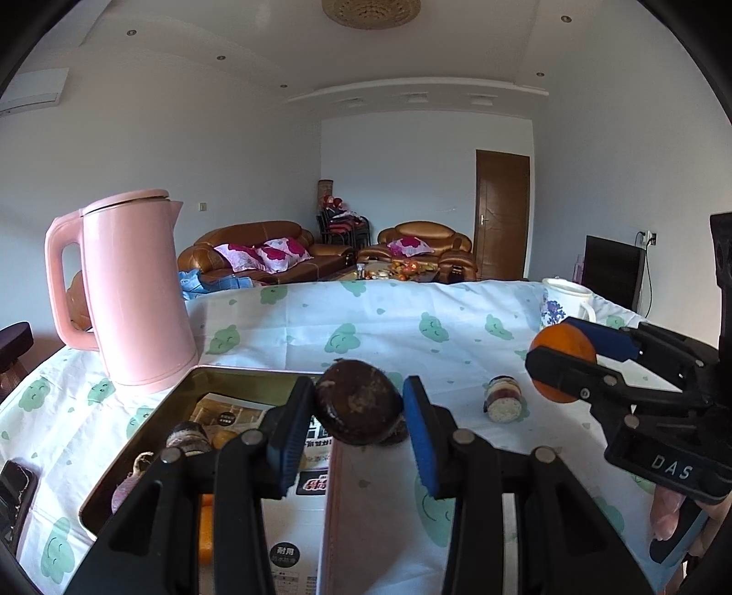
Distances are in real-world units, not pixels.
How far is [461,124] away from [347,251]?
2.793 metres

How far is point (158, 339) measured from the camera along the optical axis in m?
0.260

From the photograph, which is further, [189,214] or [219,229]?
[219,229]

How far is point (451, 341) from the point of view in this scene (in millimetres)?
406

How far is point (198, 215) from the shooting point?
239.9 cm

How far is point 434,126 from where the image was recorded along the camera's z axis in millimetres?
3596

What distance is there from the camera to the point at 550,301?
388mm

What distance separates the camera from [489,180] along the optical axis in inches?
142.70

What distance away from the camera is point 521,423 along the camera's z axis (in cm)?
22.7

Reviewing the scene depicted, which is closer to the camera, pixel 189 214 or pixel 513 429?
pixel 513 429

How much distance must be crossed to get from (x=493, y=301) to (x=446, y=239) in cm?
348.8

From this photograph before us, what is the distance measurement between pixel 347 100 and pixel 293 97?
2.717ft

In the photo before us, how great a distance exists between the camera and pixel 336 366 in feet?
0.393

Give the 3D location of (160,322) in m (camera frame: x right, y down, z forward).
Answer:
(-0.226, 0.011, 0.263)

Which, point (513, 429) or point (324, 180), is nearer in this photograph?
point (513, 429)

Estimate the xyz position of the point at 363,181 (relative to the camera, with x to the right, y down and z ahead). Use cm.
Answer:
(9.5, -216.2, 426.0)

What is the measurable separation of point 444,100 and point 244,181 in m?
3.047

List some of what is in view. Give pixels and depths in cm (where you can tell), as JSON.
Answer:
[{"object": "cloud-print tablecloth", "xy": [389, 330], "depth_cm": 42.6}, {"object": "small banded fruit", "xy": [503, 398], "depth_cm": 22.4}, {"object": "pink kettle", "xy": [133, 293], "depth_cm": 22.8}, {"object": "dark phone", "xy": [14, 490]}, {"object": "pink tin box", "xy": [238, 373], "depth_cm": 24.3}, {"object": "dark brown round fruit", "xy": [359, 410], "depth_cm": 10.6}]
